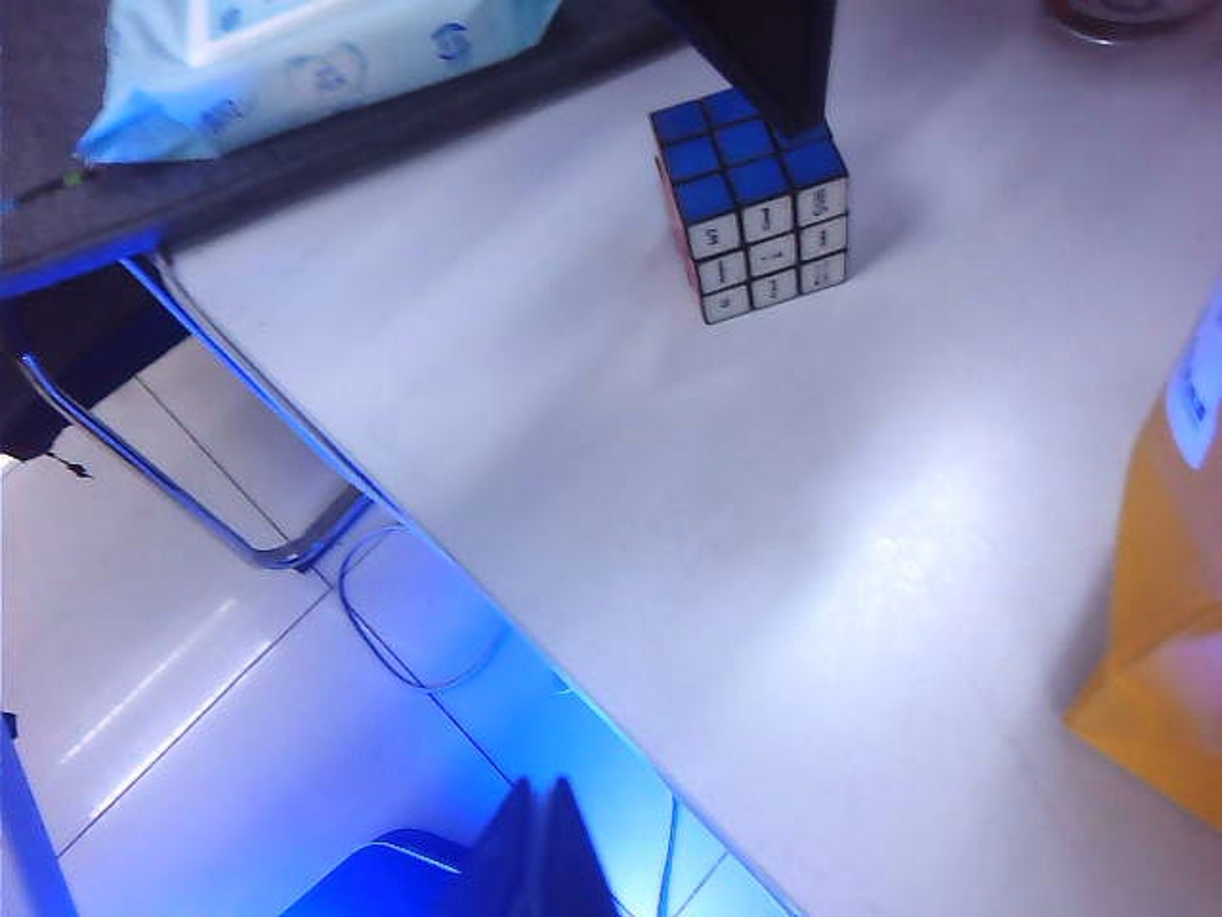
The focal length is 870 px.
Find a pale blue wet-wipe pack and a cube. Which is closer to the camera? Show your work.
Pale blue wet-wipe pack: pixel (210, 77), depth ≈ 37.8 cm
Cube: pixel (757, 195), depth ≈ 29.7 cm
Comparison: 29.7 < 37.8
Closer to the camera: cube
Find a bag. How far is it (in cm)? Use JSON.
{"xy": [1148, 707], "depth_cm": 21.3}
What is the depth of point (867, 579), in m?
0.283
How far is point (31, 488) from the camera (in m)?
1.393
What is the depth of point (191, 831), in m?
1.084
